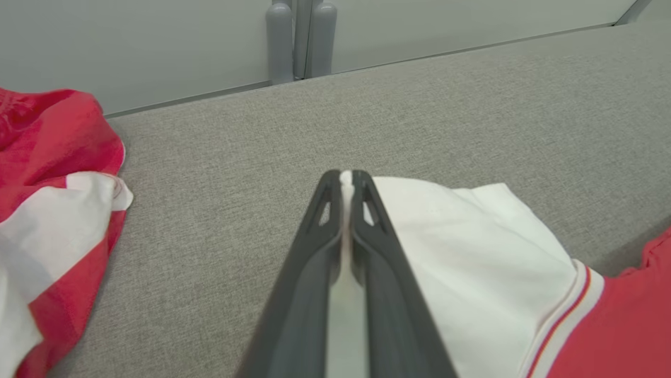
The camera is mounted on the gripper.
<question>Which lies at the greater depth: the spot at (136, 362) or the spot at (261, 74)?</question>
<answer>the spot at (261, 74)</answer>
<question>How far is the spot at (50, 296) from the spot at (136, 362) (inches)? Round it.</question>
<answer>2 inches</answer>
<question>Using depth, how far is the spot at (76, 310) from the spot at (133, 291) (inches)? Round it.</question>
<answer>1 inch</answer>
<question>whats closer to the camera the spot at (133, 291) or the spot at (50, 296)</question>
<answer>the spot at (50, 296)</answer>
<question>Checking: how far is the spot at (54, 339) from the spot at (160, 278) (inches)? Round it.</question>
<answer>2 inches</answer>
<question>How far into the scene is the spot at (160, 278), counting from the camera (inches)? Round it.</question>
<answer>7 inches</answer>
